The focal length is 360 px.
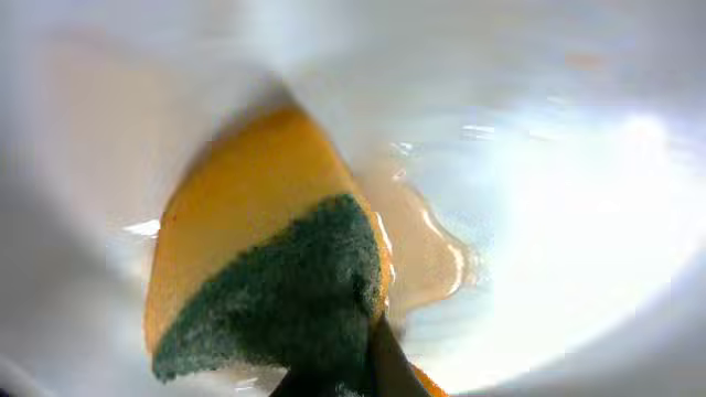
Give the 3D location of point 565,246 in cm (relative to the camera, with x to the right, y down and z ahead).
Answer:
(4.9, 1.1, 8.3)

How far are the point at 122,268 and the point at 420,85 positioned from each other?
85 millimetres

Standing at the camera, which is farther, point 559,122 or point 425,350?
point 425,350

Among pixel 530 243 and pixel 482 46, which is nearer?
pixel 482 46

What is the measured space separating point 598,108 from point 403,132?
3.9 cm

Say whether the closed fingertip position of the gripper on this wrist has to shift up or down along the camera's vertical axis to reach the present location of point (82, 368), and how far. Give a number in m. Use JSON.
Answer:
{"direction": "down", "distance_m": 0.020}

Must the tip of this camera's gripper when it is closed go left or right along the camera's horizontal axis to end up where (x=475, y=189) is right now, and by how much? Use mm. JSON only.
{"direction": "right", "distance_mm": 26}

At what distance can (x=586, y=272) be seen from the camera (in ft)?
0.31

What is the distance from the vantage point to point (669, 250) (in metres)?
0.09

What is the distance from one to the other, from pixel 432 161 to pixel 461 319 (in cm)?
4.7

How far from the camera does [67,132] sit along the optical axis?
6.8 centimetres

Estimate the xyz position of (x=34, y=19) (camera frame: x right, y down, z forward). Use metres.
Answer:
(-0.058, -0.033, 0.065)

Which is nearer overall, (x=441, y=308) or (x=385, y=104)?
(x=385, y=104)

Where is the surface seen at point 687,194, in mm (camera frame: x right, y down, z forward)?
(76, -1, 81)

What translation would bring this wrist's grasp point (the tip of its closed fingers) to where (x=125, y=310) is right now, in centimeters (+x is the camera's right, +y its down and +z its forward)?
(-6.3, -0.3, 0.3)

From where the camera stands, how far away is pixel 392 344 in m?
0.07

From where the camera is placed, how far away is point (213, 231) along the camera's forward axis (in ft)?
0.26

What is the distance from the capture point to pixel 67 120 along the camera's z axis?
6.7 cm

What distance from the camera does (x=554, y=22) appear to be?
62 millimetres

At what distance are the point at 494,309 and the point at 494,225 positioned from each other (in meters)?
0.03

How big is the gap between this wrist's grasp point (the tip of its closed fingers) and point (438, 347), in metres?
0.03

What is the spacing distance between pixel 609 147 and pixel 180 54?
3.28 inches

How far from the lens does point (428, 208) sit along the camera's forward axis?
0.254 ft

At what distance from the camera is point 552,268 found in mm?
86
